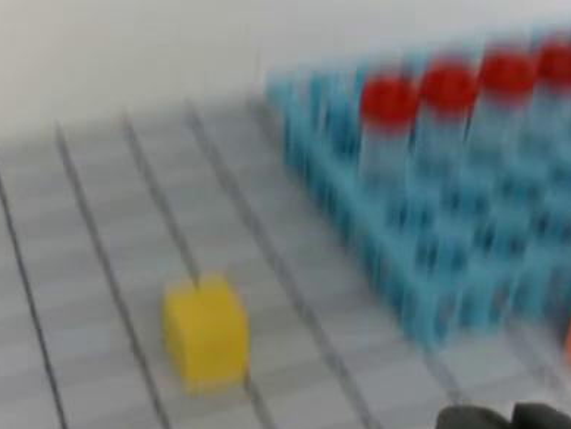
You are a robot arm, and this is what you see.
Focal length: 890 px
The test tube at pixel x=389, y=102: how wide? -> About 2.8 cm across.
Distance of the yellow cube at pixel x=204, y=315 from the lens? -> 47.9 cm or so.
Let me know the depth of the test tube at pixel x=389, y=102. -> 53.0 cm or so.
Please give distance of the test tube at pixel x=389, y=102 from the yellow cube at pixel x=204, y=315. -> About 17.3 cm, straight-line.
